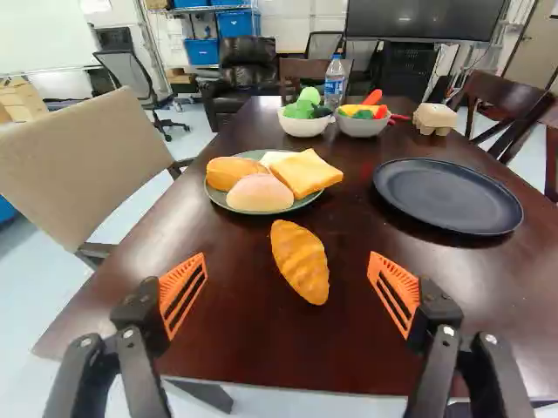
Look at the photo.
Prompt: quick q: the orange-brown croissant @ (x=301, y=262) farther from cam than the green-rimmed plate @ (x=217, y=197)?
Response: no

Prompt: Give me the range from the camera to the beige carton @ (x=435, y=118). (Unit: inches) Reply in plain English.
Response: Around 24.5 inches.

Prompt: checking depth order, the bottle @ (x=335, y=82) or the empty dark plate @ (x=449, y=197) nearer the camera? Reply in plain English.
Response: Going with the empty dark plate.

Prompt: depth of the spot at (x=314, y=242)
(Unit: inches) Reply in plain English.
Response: The spot at (x=314, y=242) sits about 10.6 inches away.

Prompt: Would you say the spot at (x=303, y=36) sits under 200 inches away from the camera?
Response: yes

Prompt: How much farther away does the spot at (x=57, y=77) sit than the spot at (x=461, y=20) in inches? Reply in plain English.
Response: 51.8 inches behind.

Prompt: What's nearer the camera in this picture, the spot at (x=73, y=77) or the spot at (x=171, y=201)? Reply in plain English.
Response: The spot at (x=171, y=201) is closer to the camera.

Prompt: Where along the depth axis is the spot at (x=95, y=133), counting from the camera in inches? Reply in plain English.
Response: I'd estimate 20.7 inches.

